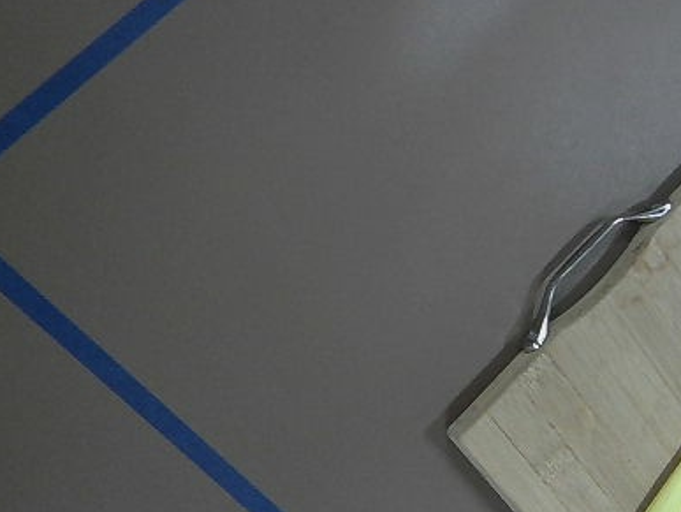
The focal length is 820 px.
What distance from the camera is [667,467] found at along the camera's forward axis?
0.441 metres

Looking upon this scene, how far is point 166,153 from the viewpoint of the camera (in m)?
0.363

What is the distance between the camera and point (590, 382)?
422mm

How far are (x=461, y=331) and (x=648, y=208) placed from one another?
127mm

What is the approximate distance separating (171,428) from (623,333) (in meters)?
0.236

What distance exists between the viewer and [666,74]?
44.3 cm

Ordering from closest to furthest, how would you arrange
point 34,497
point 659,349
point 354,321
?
point 34,497
point 354,321
point 659,349

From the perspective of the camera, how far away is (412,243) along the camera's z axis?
0.401 metres

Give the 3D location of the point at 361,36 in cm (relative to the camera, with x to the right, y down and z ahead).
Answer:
(1.0, -10.2, 38.7)

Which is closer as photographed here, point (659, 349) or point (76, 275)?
point (76, 275)

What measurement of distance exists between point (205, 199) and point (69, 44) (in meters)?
0.081

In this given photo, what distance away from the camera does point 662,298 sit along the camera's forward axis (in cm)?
43.4

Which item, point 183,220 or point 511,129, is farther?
point 511,129

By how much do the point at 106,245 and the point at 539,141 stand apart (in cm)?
21.8

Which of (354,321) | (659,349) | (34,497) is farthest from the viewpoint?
(659,349)

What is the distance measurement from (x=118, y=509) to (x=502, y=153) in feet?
0.811

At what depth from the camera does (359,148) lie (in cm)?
39.0

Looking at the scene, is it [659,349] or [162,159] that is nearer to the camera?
[162,159]

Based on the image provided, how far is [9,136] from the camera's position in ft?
1.126

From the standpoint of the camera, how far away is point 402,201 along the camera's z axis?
39.8 cm

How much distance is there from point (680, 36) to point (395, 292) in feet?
0.716

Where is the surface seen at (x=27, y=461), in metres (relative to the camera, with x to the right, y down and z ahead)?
(-0.130, 0.086, 0.351)

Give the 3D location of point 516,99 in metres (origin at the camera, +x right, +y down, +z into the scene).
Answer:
(0.090, -0.080, 0.415)
